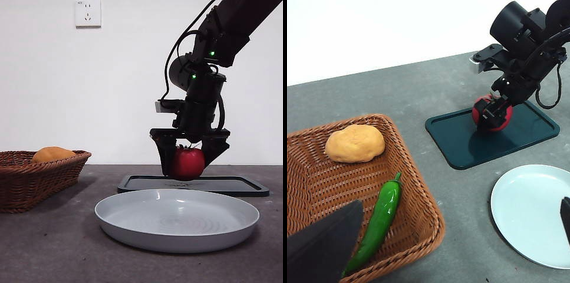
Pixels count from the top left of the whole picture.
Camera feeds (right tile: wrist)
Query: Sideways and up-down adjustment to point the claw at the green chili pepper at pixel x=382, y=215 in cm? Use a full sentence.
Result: The planar move that aligns the end effector with the green chili pepper at pixel x=382, y=215 is 11.2 cm to the left and 15.5 cm down.
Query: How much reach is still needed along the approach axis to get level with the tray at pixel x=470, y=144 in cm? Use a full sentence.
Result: The forward distance from the fingertips along the gripper's axis to the tray at pixel x=470, y=144 is 39.9 cm.
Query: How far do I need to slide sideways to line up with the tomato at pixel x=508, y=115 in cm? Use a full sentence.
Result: The lateral shift required before the jaws line up with the tomato at pixel x=508, y=115 is 9.1 cm to the right.
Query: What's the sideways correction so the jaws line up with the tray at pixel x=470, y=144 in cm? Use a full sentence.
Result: Relative to the jaws, the side-to-side position of the tray at pixel x=470, y=144 is 1.4 cm to the right.
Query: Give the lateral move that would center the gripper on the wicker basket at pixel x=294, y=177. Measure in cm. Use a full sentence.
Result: Centering the tool tip on the wicker basket at pixel x=294, y=177 calls for a sideways translation of 26.5 cm to the left.
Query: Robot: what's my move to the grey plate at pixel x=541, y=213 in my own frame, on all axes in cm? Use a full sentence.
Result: Expressed in the hand's own frame, the displacement to the grey plate at pixel x=541, y=213 is 12.5 cm to the right, 18.7 cm down and 25.8 cm forward.
